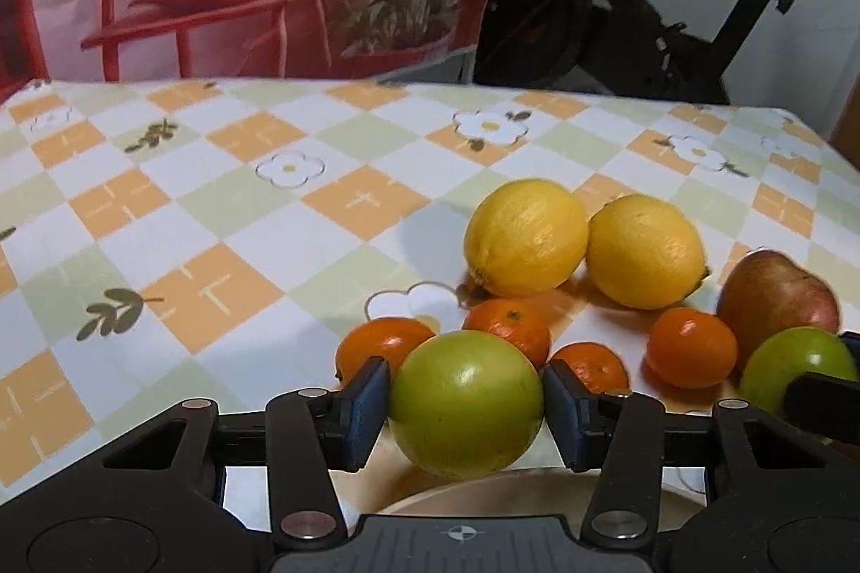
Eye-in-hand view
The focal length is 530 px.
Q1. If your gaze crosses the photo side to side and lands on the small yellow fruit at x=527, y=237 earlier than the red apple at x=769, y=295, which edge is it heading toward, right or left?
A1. right

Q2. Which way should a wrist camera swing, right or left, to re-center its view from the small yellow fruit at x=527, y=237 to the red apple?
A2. right

